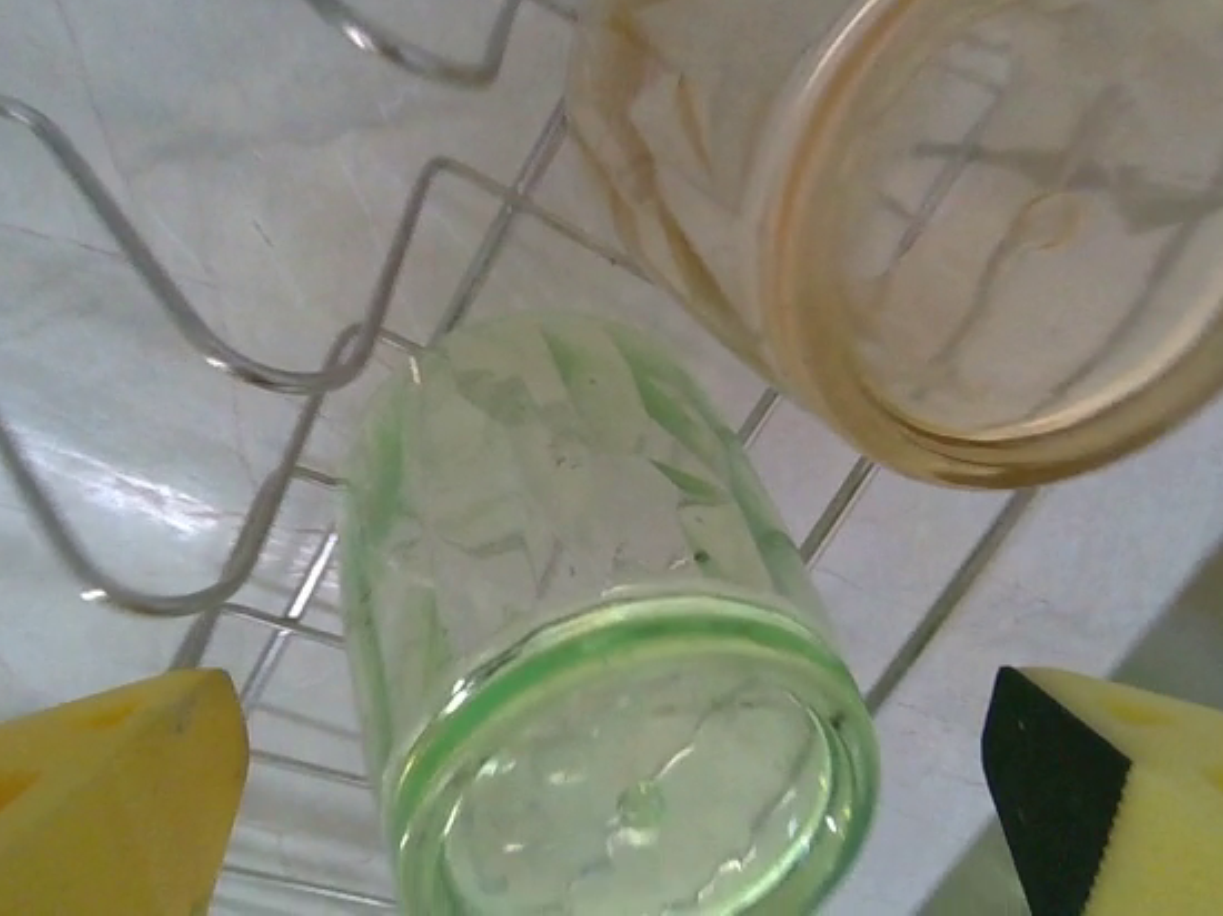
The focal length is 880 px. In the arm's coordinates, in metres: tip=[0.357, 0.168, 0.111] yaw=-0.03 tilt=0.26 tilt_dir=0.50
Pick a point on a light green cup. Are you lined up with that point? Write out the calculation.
Light green cup: at (603, 694)
Where the gripper would land: (617, 715)
Gap right in the image ≈ -0.002 m
Gap up in the image ≈ 0.004 m
Image right, in the arm's axes = (cos(yaw), sin(yaw)) = (cos(-0.03), sin(-0.03)) = (1.000, -0.030)
Image up, in the arm's axes = (-sin(yaw), cos(yaw)) = (0.030, 1.000)
Move = gap right × image right + gap up × image up = -0.002 × (1.000, -0.030) + 0.004 × (0.030, 1.000) = (-0.002, 0.004) m
Target = tip + move = (0.357, 0.168) + (-0.002, 0.004) = (0.355, 0.172) m
Distance to move = √((-0.002)² + 0.004²) = 0.004 m
Lined up (within 0.02 m)? 0.004 < 0.02, so yes
